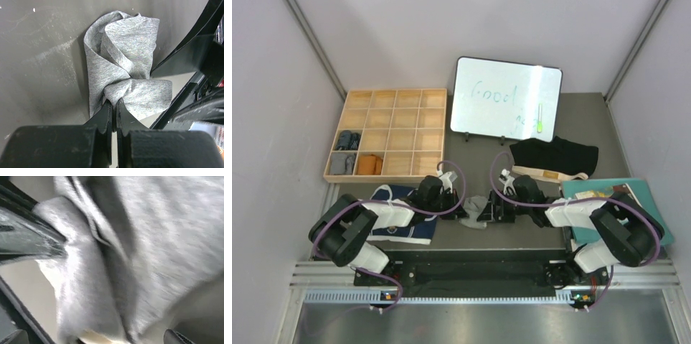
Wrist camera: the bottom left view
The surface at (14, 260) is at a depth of 17.6 centimeters.
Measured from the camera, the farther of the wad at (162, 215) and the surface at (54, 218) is the surface at (54, 218).
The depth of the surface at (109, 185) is 15.7 centimeters.
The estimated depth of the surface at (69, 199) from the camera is 16.5 centimeters.
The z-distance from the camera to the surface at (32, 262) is 25.1 centimeters.
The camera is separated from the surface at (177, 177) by 11.7 centimeters.
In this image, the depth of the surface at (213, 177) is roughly 10.7 centimeters.
